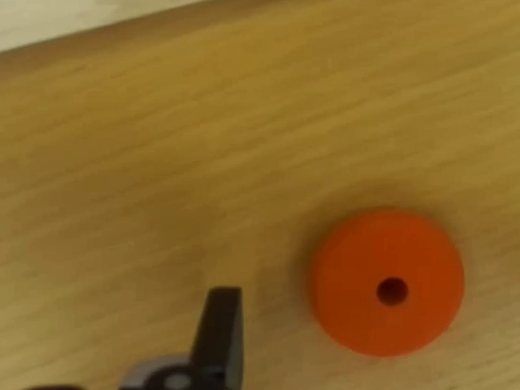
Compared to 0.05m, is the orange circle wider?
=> No
